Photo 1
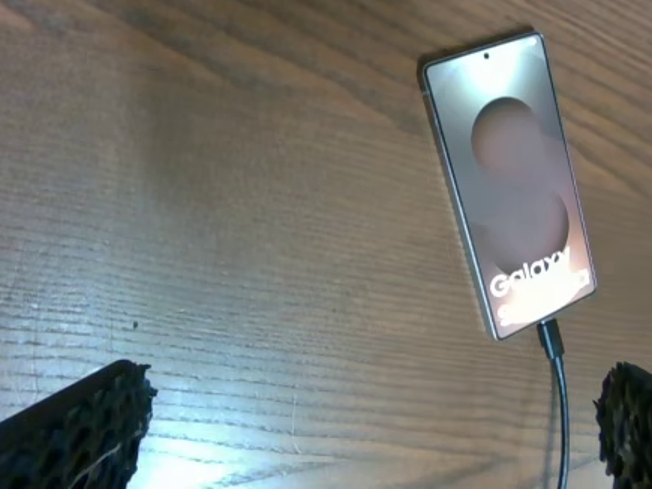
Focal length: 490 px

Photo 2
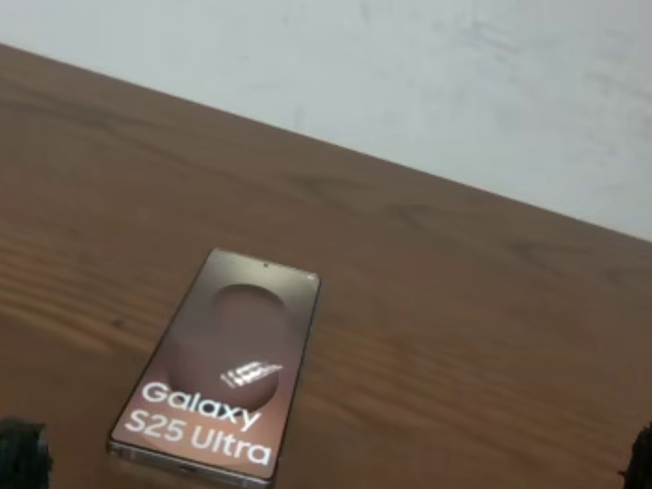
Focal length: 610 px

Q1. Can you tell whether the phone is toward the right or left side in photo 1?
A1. right

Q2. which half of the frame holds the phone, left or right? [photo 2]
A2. left

